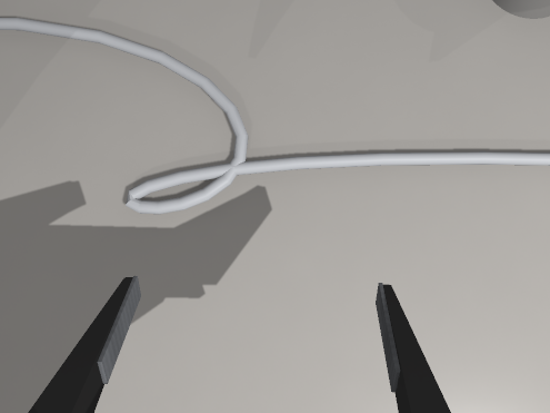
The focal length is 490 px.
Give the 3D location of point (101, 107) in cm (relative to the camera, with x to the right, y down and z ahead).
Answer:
(-9.1, -5.2, 25.9)

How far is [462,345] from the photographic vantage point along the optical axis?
0.234 metres

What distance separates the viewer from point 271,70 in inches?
10.29

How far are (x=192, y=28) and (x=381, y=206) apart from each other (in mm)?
140

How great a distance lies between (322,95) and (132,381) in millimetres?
168

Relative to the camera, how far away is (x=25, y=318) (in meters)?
0.240

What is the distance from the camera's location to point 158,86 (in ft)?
0.856

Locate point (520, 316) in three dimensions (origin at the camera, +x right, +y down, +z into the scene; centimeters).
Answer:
(11.8, 5.3, 23.5)

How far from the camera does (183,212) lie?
0.248m

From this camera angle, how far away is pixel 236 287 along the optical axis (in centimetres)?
24.1

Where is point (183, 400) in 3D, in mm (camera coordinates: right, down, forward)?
(-41, 88, 232)

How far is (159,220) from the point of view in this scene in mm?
248

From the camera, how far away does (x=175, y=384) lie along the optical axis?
0.766 feet

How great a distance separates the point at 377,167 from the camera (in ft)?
0.821
